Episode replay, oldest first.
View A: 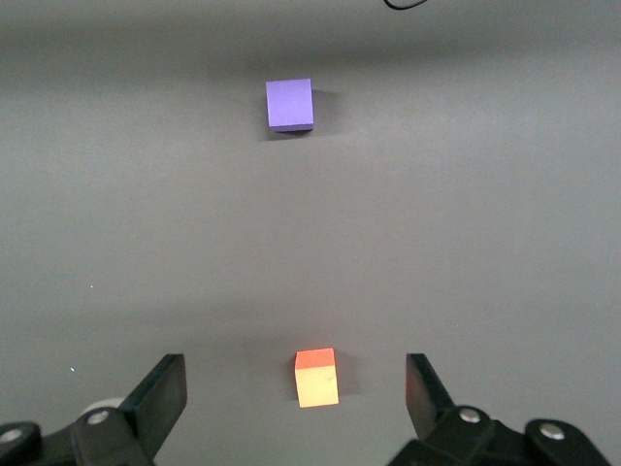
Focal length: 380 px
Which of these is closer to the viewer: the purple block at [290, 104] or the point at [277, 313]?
The purple block at [290, 104].
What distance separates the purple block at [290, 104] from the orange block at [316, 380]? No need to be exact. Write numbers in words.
Four hundred three millimetres.
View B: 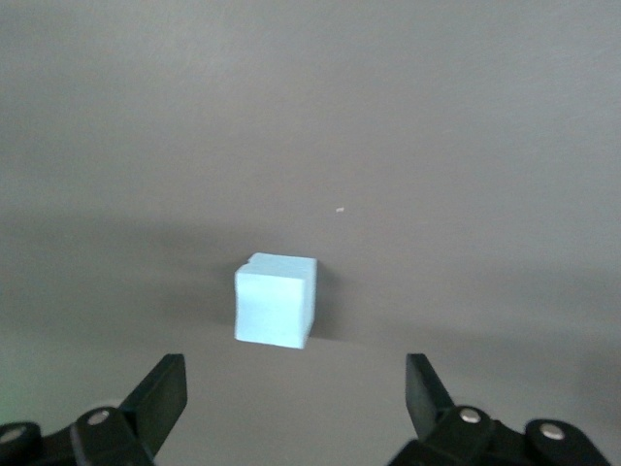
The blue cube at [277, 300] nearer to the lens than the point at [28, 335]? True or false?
True.
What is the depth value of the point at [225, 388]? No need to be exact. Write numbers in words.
Three hundred ninety-six millimetres.
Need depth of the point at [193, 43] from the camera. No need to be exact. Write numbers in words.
Three hundred nineteen millimetres.
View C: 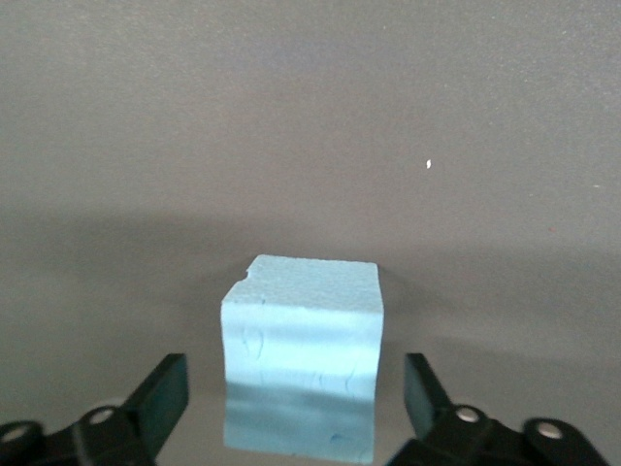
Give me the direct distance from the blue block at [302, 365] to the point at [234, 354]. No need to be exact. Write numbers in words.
Twenty-four millimetres.
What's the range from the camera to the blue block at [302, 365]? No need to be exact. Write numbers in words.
One hundred twenty-nine millimetres.
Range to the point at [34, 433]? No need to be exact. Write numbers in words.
One hundred one millimetres.
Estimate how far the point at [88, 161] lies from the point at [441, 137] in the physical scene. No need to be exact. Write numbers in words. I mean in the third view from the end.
Five hundred forty-six millimetres.
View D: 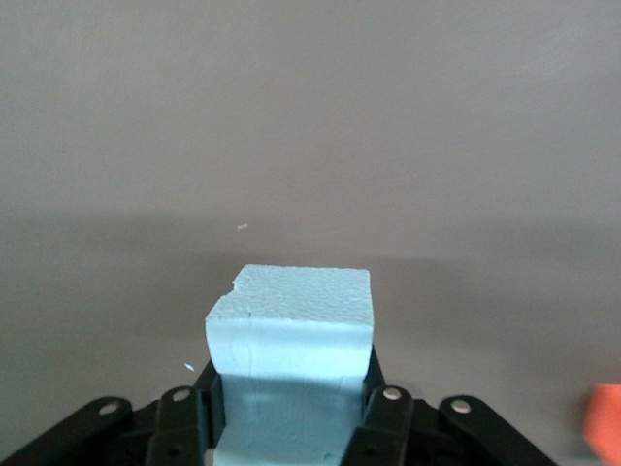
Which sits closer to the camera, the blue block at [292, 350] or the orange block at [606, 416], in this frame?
The blue block.
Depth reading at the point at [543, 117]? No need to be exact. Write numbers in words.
Two hundred eighty millimetres.
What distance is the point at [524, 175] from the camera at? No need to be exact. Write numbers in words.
Two hundred ninety-two millimetres.
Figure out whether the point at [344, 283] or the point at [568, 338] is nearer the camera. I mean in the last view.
The point at [344, 283].
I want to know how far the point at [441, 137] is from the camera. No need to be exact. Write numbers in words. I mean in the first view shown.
Five hundred seventy-two millimetres.
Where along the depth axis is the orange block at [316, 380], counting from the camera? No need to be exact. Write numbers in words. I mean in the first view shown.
Five hundred sixty-six millimetres.
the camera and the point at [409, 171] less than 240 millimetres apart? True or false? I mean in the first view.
False.
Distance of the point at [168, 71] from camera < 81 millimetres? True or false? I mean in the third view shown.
False.
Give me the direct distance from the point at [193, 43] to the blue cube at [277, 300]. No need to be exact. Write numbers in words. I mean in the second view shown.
Two hundred twenty-nine millimetres.
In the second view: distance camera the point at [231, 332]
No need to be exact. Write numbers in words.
Three hundred eighty millimetres.
